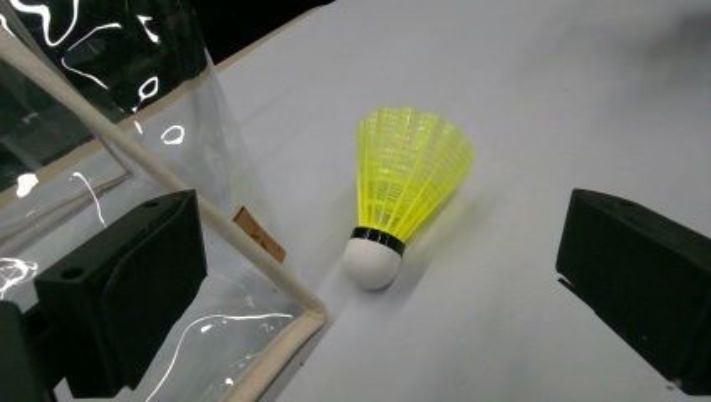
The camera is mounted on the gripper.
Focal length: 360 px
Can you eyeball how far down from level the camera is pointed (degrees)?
41
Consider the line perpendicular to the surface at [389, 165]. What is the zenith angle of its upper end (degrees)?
38
